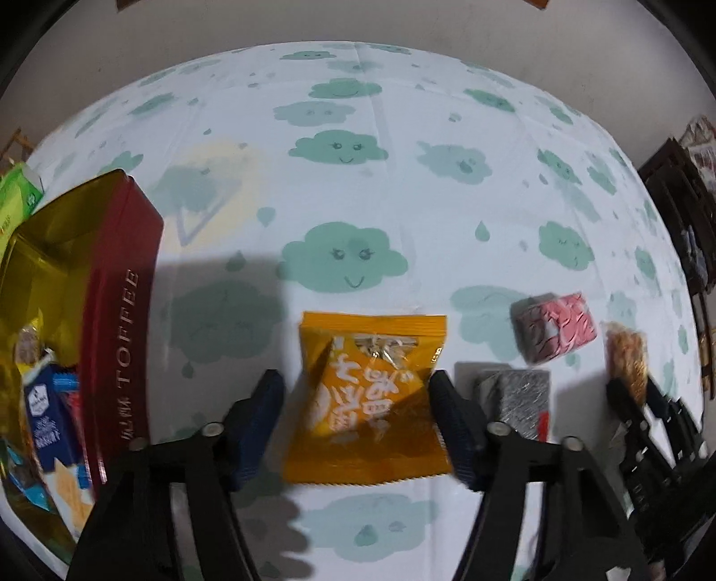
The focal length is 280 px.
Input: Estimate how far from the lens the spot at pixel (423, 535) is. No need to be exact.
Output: 10 cm
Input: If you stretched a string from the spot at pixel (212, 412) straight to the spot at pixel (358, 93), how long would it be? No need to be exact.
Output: 28 cm
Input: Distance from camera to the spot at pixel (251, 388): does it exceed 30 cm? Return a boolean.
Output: false
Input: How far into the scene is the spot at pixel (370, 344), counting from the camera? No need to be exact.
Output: 11 cm
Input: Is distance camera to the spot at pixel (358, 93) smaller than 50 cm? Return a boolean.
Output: true
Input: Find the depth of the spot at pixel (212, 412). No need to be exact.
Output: 11 cm
